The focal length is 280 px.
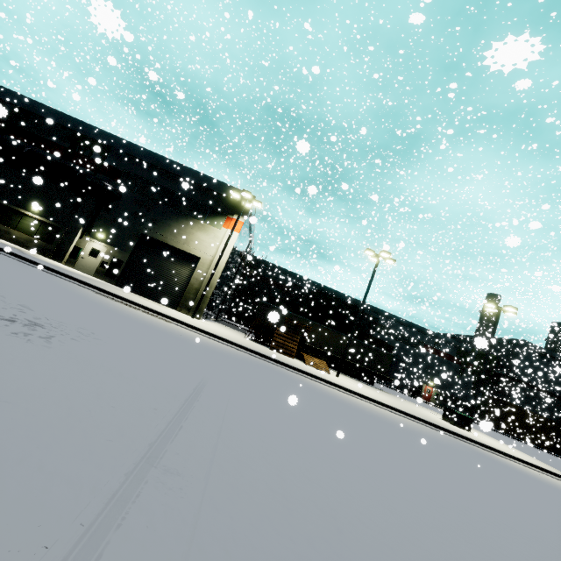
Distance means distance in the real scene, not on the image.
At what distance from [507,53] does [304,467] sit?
5.07m

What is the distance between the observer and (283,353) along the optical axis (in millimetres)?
20484

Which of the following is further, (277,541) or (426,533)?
(426,533)

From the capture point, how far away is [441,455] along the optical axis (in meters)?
9.59

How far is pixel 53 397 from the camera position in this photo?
3469 mm

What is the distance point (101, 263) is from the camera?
69.9ft

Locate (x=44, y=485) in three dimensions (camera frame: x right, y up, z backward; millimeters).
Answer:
(-1847, -1600, -2193)

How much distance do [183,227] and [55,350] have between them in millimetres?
18719

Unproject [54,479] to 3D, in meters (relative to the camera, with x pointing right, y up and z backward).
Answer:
(-1.85, -1.63, -2.30)

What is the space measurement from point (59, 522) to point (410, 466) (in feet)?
23.9

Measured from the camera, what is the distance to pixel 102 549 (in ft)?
6.26

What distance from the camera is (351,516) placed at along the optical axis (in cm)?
354

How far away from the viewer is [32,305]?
727 centimetres

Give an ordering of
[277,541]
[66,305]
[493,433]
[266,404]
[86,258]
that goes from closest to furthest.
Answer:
1. [277,541]
2. [266,404]
3. [66,305]
4. [86,258]
5. [493,433]

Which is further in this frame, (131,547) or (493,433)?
(493,433)

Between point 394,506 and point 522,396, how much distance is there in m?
60.1

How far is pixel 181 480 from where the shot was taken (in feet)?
9.59

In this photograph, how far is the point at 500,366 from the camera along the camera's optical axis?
5103 cm

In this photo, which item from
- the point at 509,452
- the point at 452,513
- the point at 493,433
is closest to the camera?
the point at 452,513

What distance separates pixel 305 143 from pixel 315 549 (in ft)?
14.1

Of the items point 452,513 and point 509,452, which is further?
point 509,452

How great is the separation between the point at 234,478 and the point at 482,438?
23.1 meters

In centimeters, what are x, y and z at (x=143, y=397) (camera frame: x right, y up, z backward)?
(-220, -188, -450)
